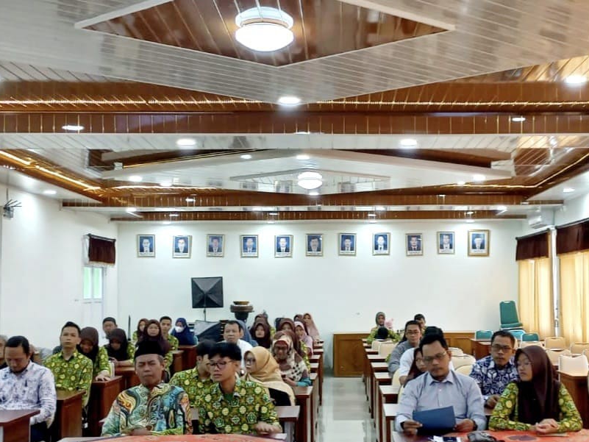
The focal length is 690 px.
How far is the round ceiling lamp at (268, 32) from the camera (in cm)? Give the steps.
Endpoints: (234, 32), (293, 32)
True size ≈ 35.4 cm
Size in the image = 293 − 234 = 59 px
Depth = focal length × true size / size in the image = 690 × 35.4 / 59 = 414.0 cm
